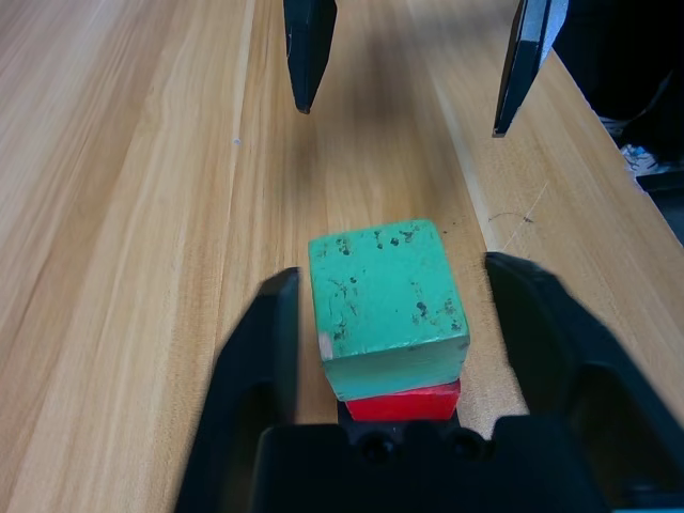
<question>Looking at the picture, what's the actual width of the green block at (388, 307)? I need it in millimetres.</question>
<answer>41 mm</answer>
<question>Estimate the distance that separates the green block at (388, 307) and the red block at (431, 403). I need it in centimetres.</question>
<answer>5.1 cm</answer>
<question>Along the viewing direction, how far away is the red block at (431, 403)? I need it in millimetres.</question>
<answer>148 mm</answer>
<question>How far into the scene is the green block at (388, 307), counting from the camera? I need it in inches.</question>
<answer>4.6 in</answer>
